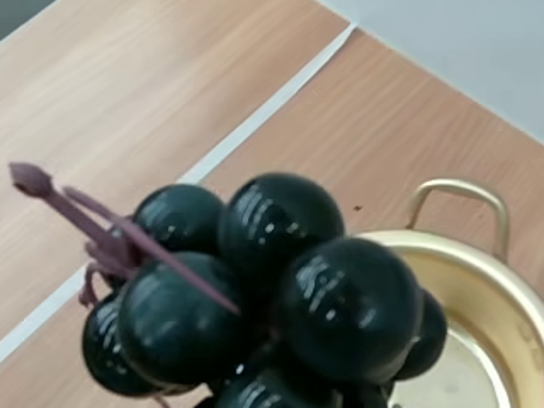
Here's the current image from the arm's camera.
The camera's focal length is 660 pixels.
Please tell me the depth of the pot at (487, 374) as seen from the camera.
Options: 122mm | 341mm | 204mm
341mm
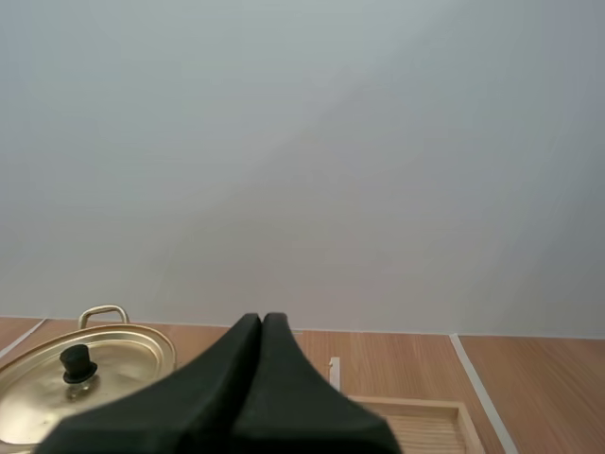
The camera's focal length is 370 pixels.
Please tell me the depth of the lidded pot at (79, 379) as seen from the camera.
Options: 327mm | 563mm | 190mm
327mm
